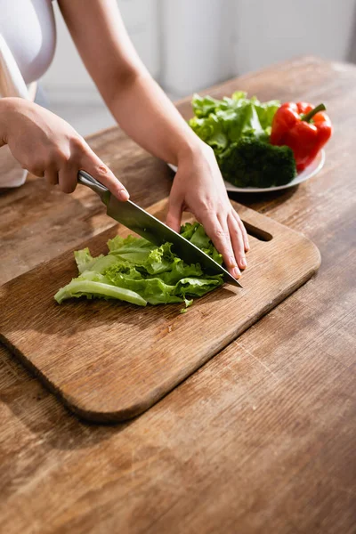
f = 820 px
Question: Could you figure out which of pixel (205, 283) and the red bell pepper at (301, 130) is farther away?
Answer: The red bell pepper at (301, 130).

Question: Could you figure out which of the knife at (152, 228) and the white plate at (295, 182) is farther away?
Answer: The white plate.

Question: Could you figure out which of the broccoli floret at (257, 164) and the chopped lettuce at (143, 272) is farther away?
Answer: The broccoli floret.

Question: Could you figure out which of pixel (99, 42) and pixel (165, 297) is farther away?
Answer: Pixel (99, 42).

Question: In this image, is pixel (76, 236) over 800 mm away from the camera?
Answer: Yes.

